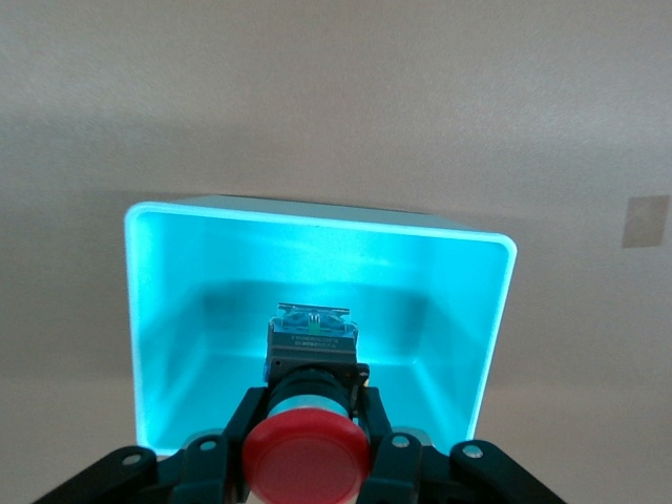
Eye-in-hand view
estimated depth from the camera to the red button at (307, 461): 112 mm
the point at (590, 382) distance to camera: 259 mm
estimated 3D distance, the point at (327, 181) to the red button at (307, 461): 140 mm
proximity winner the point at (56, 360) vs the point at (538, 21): the point at (538, 21)
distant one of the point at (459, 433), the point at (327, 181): the point at (327, 181)
